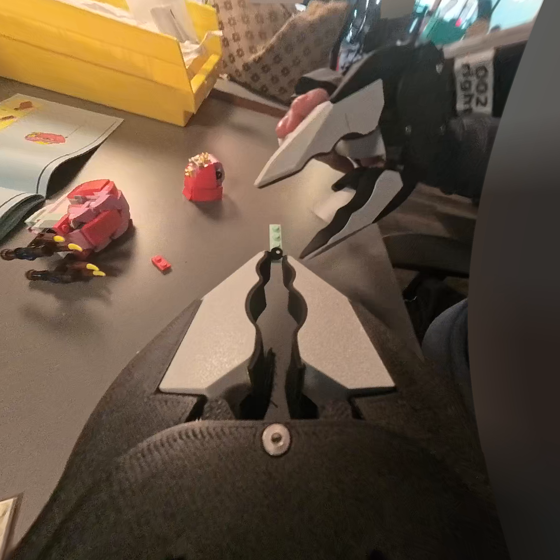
Input: What's the depth of point (365, 275) in this frame, in inches? Answer in JSON.
Output: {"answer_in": 10.3}
Input: When you look at this picture and think about how far things are from the camera, which would you say is nearer, point (470, 4) or point (246, 229)? Answer in JSON.
Output: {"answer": "point (246, 229)"}
Input: How far is point (79, 270) from me, looking through this camera, in inches? Answer in JSON.
Output: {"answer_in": 6.9}
Input: For this image, determine the depth of point (192, 68). I need it in inches. Answer in JSON.
Output: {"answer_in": 14.2}
Input: So which is further, point (82, 349) or point (64, 189)? Answer in JSON.
Output: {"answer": "point (64, 189)"}
Input: Next, the distance between point (64, 189) and point (470, 4). I need it in inches. Answer in JSON.
Output: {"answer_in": 225.3}
